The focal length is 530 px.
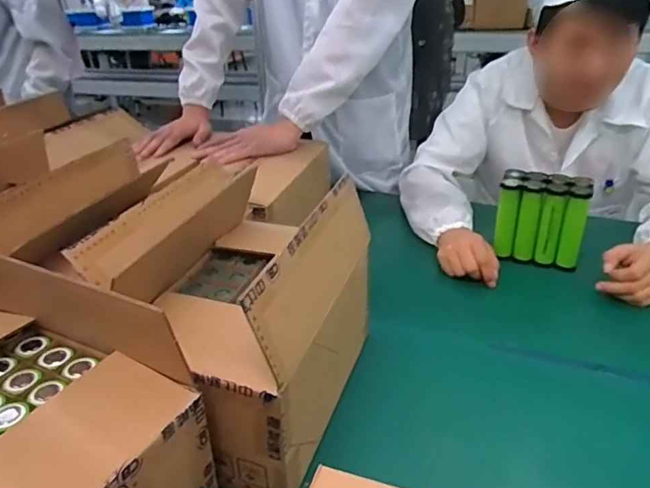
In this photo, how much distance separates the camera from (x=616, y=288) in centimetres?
78.4

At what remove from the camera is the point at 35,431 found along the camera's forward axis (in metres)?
0.417

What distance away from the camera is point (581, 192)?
0.824 m

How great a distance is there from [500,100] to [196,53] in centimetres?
61.9

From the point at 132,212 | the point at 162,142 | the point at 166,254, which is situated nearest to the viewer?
the point at 166,254

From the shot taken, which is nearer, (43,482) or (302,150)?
(43,482)

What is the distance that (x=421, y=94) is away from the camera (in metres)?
1.715

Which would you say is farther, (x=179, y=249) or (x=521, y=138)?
(x=521, y=138)

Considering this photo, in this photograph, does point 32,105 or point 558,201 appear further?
point 32,105

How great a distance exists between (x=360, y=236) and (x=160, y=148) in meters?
0.500

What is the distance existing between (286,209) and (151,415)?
1.368 ft

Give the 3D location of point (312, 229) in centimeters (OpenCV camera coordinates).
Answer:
(-1.3, -1.5, 54.4)

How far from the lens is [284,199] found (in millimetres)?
833

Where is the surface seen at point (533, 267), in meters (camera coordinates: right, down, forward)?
(0.355, 0.040, 0.906)

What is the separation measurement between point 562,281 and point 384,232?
0.331 m

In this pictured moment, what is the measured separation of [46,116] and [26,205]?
1.949 feet

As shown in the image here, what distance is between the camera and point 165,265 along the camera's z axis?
55.6cm

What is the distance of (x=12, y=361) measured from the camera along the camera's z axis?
1.648ft

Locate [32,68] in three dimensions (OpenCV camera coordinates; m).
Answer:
(-0.772, -0.461, 1.394)

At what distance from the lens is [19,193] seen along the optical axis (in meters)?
0.627

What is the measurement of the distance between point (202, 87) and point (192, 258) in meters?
0.548

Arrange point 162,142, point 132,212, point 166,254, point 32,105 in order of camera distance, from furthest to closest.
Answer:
point 32,105
point 162,142
point 132,212
point 166,254

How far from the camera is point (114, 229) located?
58.2cm
